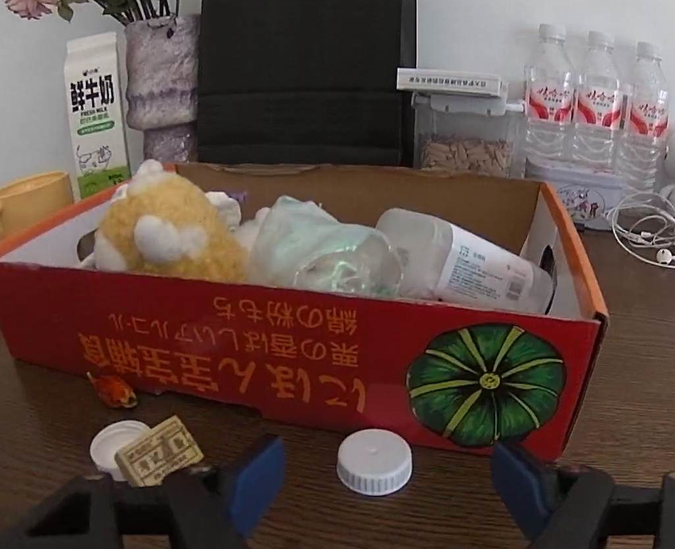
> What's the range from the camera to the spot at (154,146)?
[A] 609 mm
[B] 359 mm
A
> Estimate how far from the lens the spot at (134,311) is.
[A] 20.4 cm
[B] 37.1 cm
A
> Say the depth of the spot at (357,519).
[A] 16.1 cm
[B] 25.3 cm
A
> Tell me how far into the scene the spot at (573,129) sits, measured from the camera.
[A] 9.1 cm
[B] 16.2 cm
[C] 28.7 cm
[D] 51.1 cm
D
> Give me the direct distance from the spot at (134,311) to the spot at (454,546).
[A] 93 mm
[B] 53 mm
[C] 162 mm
C
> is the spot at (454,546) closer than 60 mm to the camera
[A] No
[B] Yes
A
